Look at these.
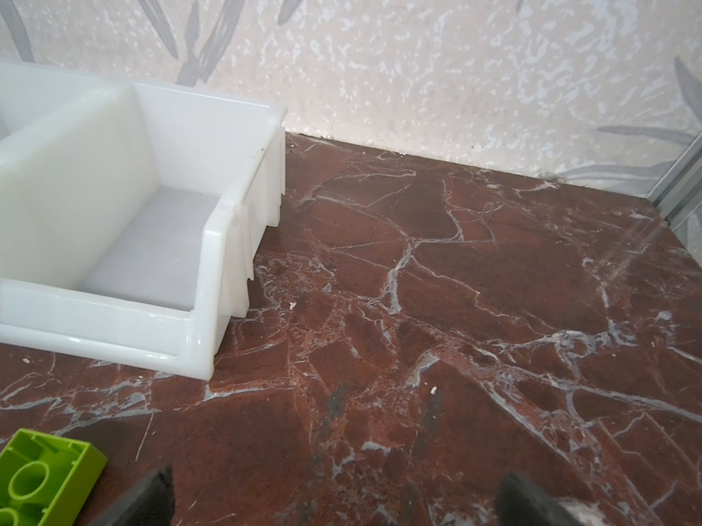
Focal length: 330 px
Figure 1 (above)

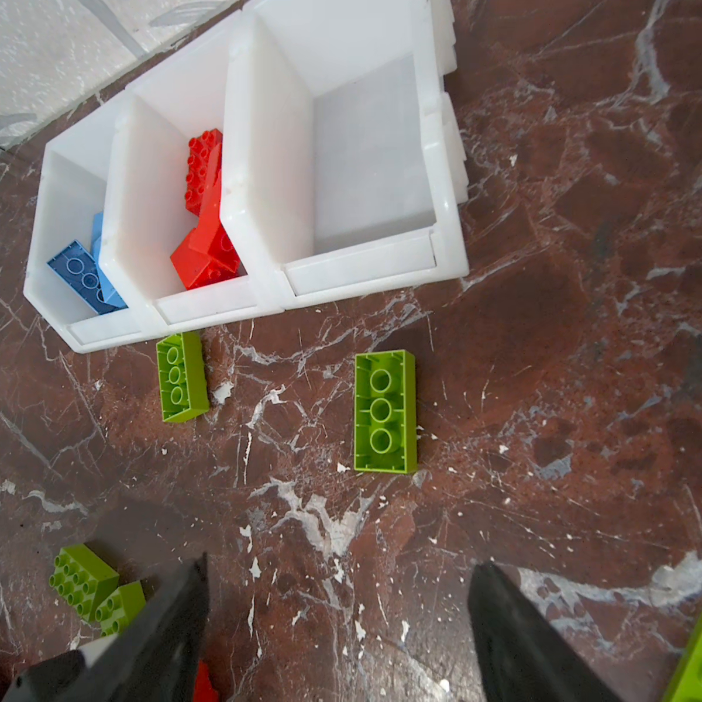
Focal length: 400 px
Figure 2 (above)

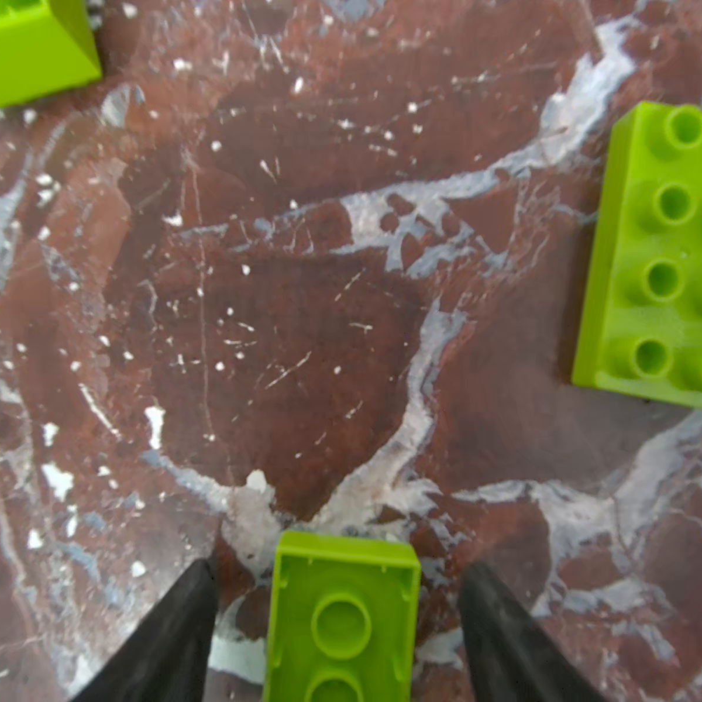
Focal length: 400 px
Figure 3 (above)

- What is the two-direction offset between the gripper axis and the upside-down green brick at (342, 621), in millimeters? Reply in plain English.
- Slide 3 mm to the right and 2 mm down.
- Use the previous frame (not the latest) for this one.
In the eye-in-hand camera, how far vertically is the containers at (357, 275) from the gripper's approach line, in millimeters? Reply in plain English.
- It's 21 mm up.
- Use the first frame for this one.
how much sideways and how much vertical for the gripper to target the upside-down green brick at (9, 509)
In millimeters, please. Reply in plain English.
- Jog 118 mm to the left and 34 mm down.
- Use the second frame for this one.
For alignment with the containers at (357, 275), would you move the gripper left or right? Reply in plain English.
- My answer: right.
